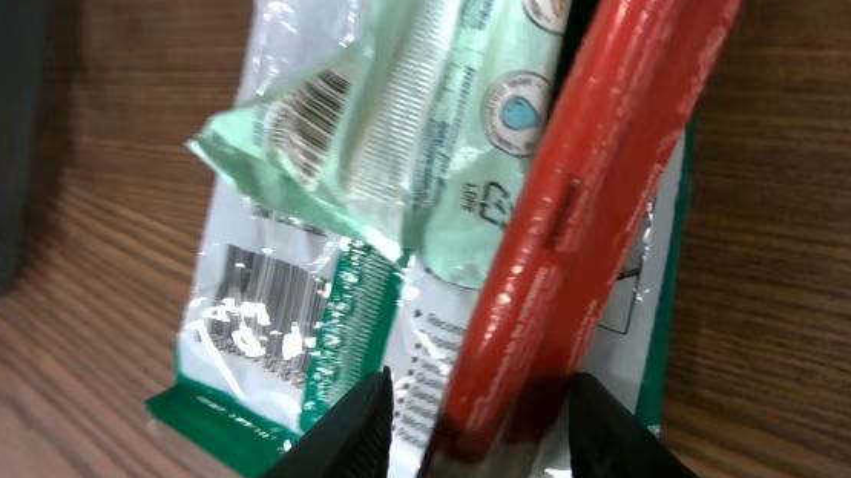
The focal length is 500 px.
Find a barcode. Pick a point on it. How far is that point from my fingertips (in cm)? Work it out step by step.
Where the fingertips would meet: pixel (478, 396), depth ≈ 9.5 cm
Barcode: pixel (272, 296), depth ≈ 13.7 cm
Ahead = object depth - fingertip depth = 13.7 - 9.5 = 4.2 cm
Right of the fingertips ≈ -5.7 cm
Down from the fingertips ≈ -1.2 cm
Total distance = sqrt(ahead^2 + right^2 + down^2) = sqrt(4.2^2 + (-5.7)^2 + (-1.2)^2) = 7.2 cm
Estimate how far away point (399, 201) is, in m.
0.09
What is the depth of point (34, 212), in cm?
22.7
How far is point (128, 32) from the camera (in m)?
0.20
